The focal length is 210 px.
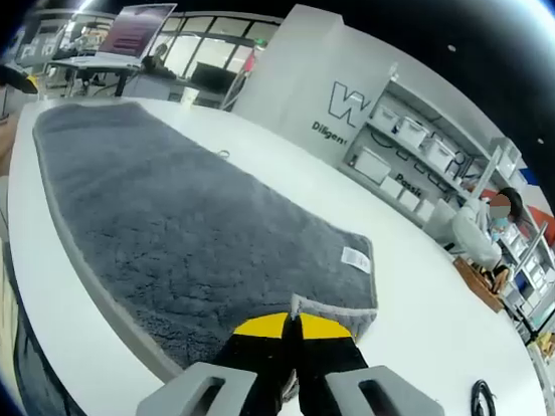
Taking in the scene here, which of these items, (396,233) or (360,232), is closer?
(360,232)

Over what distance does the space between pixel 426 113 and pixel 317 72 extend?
4.783 feet

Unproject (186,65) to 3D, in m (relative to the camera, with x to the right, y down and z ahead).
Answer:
(-1.906, -2.969, 3.403)

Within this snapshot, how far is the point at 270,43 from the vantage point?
230.0 centimetres

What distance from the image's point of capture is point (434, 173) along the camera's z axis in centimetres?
218.2

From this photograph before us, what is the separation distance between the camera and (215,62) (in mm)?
3197

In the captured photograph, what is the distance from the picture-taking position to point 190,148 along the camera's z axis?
38.8cm

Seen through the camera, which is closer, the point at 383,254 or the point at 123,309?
the point at 123,309

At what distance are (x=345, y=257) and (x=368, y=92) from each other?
106.81 inches

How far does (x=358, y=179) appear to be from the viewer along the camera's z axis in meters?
2.285

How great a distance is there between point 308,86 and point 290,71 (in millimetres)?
324

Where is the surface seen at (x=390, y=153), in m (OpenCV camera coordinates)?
(1.411, -0.704, 2.348)

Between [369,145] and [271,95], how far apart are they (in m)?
1.412

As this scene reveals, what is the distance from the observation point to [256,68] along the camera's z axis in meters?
2.450

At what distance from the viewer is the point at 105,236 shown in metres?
0.137

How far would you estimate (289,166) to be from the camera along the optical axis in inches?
24.92

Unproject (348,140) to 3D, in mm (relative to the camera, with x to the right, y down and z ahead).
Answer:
(889, -868, 2501)

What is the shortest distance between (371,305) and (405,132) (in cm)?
209.2

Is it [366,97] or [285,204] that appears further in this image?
[366,97]

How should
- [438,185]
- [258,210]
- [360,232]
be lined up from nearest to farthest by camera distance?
[258,210] < [360,232] < [438,185]

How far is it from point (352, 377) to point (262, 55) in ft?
10.454

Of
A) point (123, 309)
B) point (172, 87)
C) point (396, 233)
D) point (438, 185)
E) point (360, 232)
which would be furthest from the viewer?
point (438, 185)

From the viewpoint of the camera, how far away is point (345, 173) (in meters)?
2.315
